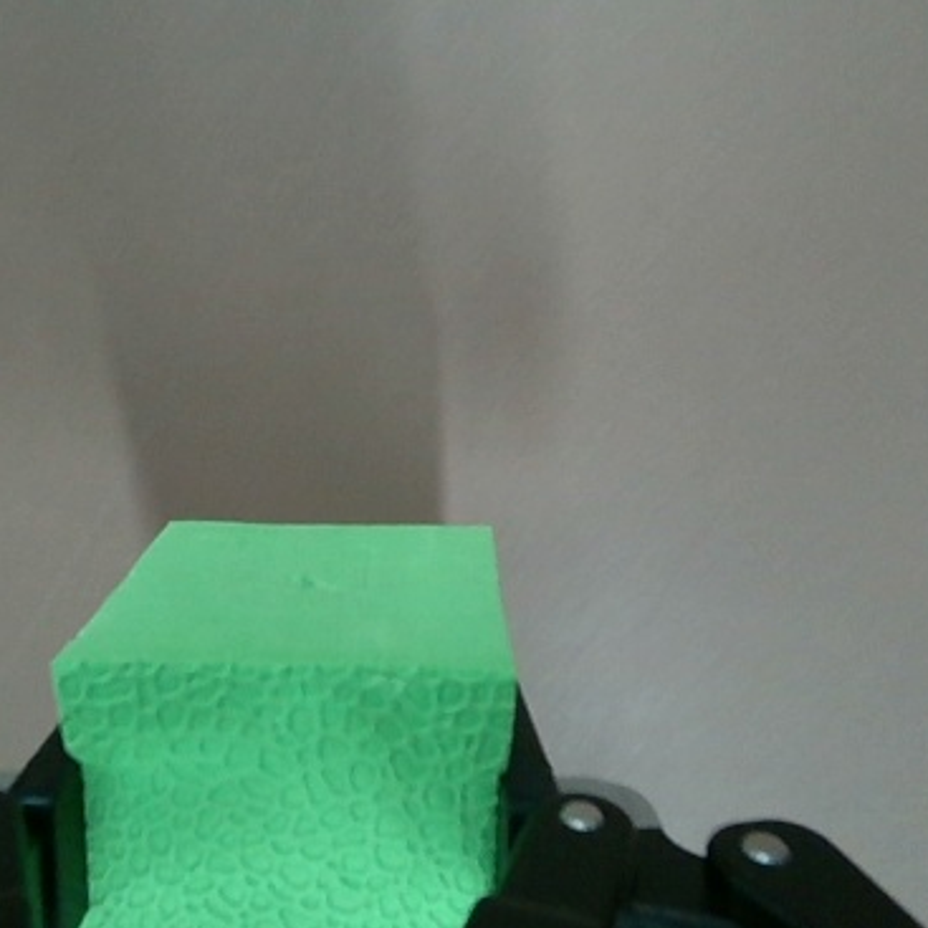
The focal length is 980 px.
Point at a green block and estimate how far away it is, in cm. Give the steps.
Pixel: (286, 696)
Edges: (74, 754), (506, 754)
Size in the image = 506 - 74 = 432 px
True size ≈ 5.7 cm
Depth = focal length × true size / size in the image = 980 × 5.7 / 432 = 12.9 cm
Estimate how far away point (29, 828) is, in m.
0.118
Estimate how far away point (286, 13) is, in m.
0.213
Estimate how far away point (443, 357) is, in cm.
22.0
